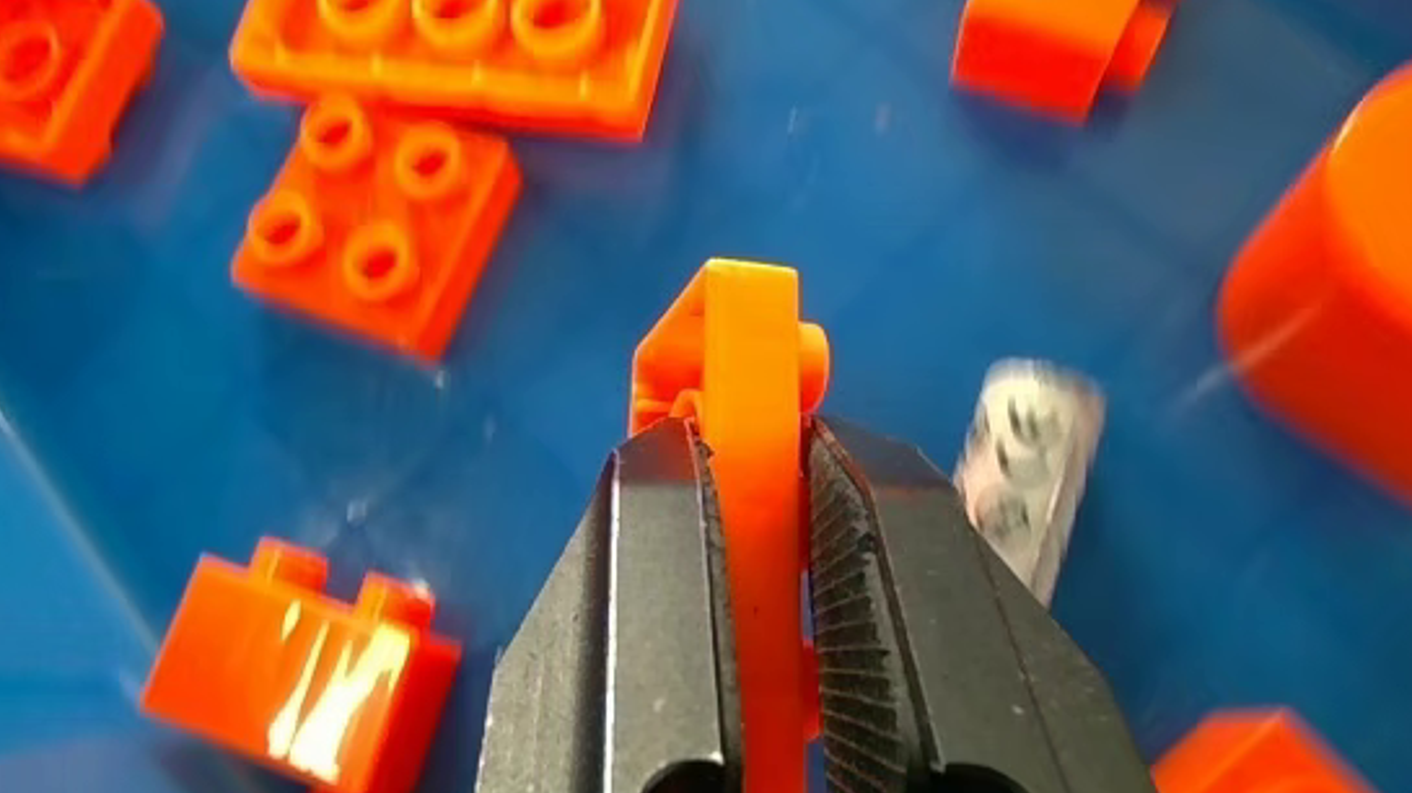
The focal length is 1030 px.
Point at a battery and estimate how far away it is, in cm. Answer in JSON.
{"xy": [1024, 472], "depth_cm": 11.0}
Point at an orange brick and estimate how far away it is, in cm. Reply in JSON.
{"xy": [744, 379], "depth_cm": 10.0}
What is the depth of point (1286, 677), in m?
0.114
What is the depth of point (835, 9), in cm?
15.1
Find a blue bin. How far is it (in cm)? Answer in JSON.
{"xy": [102, 421], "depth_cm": 15.0}
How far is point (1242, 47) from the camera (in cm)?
13.9
